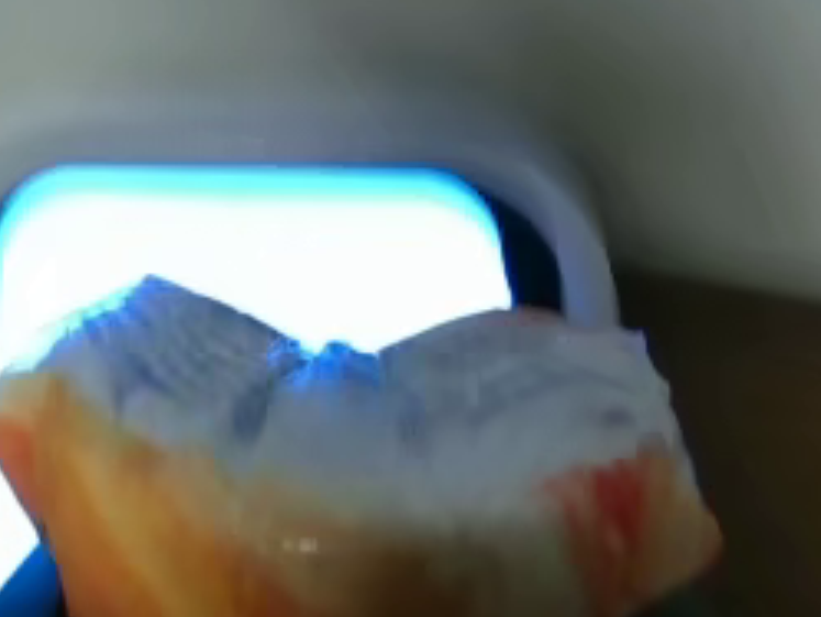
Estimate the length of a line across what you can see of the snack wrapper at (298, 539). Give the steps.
Actual span ≈ 4.6 cm
Edges: (48, 542), (718, 536)
Apparent span = sqrt((718 - 48)^2 + (542 - 536)^2) = 670 px
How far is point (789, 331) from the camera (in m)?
0.229
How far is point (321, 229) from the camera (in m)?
0.132
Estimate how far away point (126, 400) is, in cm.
7.4
